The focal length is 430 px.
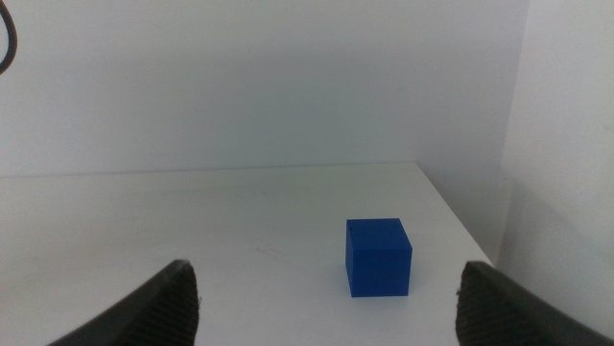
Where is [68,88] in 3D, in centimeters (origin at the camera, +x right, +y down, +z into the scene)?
(-32.3, -12.0, 60.8)

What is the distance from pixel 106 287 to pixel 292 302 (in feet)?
0.571

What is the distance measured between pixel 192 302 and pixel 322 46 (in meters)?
0.531

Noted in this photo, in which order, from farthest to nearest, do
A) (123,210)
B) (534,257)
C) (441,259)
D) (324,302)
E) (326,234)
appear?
(534,257) > (123,210) > (326,234) > (441,259) > (324,302)

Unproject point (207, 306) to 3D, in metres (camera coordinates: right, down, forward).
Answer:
(-0.081, 0.114, 0.378)

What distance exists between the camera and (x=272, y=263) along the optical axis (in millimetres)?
434

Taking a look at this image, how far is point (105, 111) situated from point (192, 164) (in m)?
0.142

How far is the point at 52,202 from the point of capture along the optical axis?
1.874 ft

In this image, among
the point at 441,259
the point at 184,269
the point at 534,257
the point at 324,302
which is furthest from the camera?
the point at 534,257

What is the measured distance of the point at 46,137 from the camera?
63.4 cm

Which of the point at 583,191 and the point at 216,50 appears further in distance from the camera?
the point at 216,50

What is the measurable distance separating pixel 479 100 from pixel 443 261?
311 millimetres

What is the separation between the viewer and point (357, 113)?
2.095ft

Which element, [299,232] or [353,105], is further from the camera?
[353,105]

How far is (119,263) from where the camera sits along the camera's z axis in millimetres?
441

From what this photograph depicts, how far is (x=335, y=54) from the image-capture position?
1.976 ft

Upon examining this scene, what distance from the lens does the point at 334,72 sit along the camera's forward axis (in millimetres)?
613

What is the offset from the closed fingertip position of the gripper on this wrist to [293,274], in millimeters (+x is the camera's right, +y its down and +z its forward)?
(-15, 63, 299)

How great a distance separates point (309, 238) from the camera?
0.477 m

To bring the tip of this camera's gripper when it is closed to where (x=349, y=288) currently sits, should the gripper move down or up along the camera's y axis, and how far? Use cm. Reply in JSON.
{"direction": "down", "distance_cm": 7.1}

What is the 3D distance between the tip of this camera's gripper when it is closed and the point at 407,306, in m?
0.279

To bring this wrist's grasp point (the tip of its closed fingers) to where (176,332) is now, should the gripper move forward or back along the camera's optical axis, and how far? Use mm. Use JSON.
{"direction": "back", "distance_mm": 17}

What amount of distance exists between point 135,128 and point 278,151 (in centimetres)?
21.1

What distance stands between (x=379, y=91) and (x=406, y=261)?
32.5 centimetres

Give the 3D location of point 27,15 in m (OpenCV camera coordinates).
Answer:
(-0.357, -0.208, 0.566)

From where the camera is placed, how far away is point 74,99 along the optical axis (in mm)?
614
